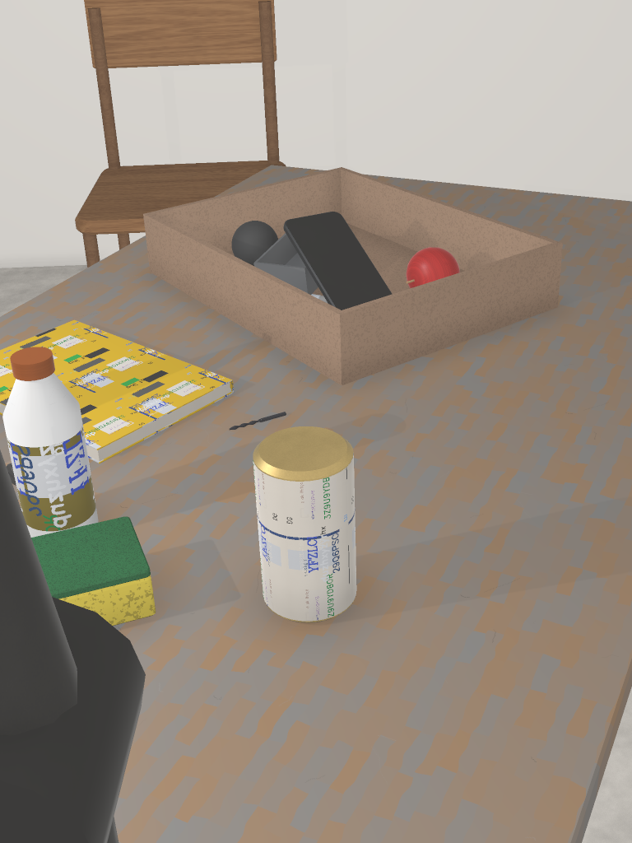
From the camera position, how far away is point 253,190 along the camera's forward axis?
53.64 inches

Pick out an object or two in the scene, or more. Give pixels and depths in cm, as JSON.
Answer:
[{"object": "phone", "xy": [336, 259], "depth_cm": 117.3}, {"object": "ball", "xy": [253, 240], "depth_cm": 128.0}]

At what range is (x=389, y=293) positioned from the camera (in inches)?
45.88

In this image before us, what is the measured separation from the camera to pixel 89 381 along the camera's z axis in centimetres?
103.4

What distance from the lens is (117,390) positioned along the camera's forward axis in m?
1.01

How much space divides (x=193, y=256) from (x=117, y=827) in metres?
0.75

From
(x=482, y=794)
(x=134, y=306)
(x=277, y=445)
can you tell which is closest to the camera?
(x=482, y=794)

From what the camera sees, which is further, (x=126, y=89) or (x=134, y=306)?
(x=126, y=89)

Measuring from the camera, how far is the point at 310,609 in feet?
2.36

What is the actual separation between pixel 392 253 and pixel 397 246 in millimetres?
28

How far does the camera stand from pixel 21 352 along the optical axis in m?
0.78

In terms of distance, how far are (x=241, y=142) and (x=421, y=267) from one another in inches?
81.67

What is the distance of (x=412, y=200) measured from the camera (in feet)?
4.35

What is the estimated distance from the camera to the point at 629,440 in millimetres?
928

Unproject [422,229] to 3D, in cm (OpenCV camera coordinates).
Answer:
(13.3, -23.9, 132.8)

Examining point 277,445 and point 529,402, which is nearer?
point 277,445

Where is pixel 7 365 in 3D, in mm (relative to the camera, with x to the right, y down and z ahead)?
(-310, -56, 1071)
